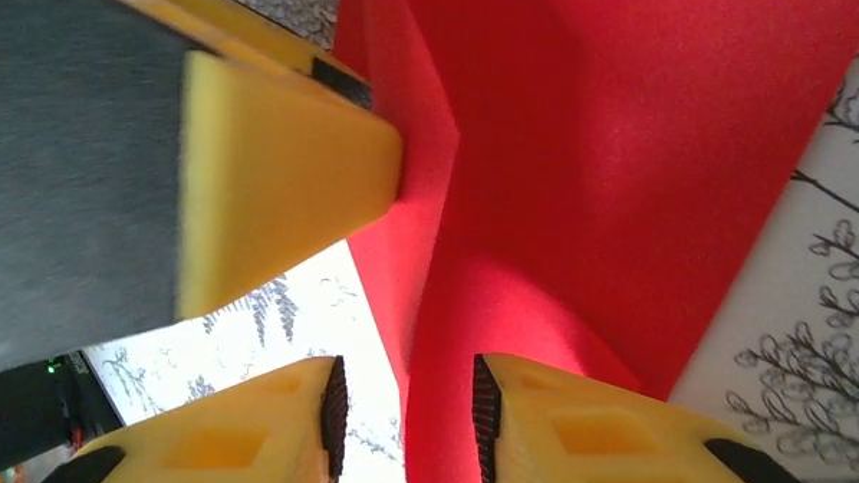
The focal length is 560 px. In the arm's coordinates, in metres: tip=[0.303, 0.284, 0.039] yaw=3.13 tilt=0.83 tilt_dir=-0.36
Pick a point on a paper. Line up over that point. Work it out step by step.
Paper: pixel (615, 81)
Spot straight below the gripper: (497, 331)
Gap right in the image ≈ 0.020 m
Gap up in the image ≈ 0.048 m
Image right, in the arm's axes = (cos(yaw), sin(yaw)) = (cos(3.13), sin(3.13)) = (-1.000, 0.012)
Image up, in the arm's axes = (-sin(yaw), cos(yaw)) = (-0.012, -1.000)
Move = gap right · image right + gap up · image up = 0.020 · (-1.000, 0.012) + 0.048 · (-0.012, -1.000) = (-0.021, -0.048) m
New position = tip + move = (0.303, 0.284) + (-0.021, -0.048) = (0.282, 0.236) m
Distance to move = √((-0.021)² + (-0.048)²) = 0.052 m
Lined up before the move (within 0.02 m)? 0.052 ≥ 0.02, so no
